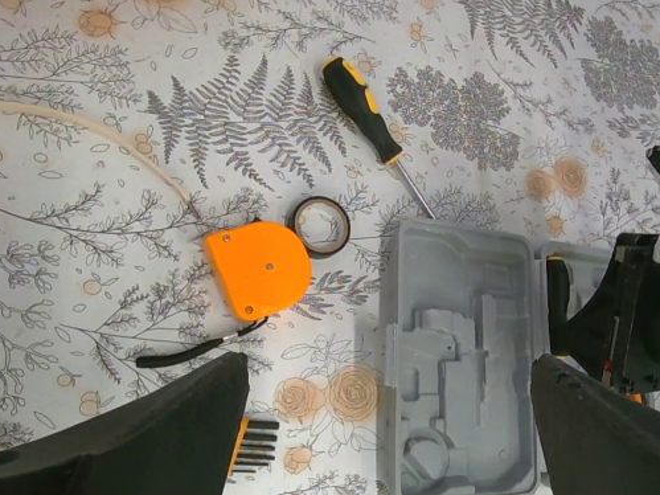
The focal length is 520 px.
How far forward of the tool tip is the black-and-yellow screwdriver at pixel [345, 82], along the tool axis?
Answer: The black-and-yellow screwdriver at pixel [345, 82]: 27.1 cm.
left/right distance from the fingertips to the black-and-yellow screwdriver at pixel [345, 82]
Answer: That's 3.4 cm to the left.
